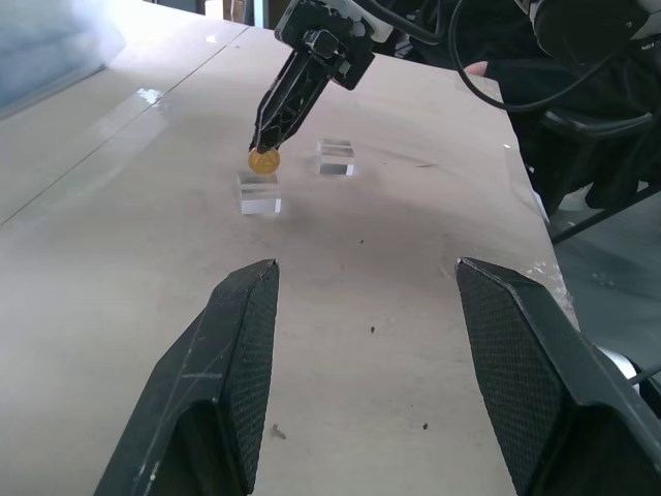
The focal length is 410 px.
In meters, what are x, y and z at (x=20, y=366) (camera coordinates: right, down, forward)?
(-0.142, 0.054, 0.182)

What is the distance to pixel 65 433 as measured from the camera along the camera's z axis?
0.538 feet

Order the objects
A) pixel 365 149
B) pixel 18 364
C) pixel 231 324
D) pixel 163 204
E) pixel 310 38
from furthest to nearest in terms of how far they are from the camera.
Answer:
pixel 365 149 > pixel 163 204 > pixel 310 38 > pixel 18 364 > pixel 231 324

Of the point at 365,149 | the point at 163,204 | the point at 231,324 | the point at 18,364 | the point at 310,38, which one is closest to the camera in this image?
the point at 231,324

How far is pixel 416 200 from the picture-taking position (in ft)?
1.072

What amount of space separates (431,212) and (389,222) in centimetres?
4.1

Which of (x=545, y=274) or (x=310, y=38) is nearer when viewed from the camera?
(x=310, y=38)

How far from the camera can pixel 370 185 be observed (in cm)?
33.3

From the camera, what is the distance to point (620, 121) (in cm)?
75.2

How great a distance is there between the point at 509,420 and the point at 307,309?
0.535ft

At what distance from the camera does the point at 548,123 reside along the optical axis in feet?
2.447

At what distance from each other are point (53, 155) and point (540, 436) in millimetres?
361

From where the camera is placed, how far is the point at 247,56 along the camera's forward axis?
51.9 centimetres

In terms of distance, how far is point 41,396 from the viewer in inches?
6.82

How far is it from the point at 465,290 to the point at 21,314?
0.707ft

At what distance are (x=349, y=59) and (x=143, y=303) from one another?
0.184m

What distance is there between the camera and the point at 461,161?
389 millimetres

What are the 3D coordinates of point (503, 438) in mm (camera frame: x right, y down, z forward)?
(32, 36, 75)

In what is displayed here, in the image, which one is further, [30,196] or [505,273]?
[30,196]

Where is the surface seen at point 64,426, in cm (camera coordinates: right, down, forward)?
(-11.1, 7.4, 16.6)

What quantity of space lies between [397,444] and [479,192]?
0.241 metres

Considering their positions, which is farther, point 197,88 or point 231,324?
point 197,88

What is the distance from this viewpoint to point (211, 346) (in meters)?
0.065
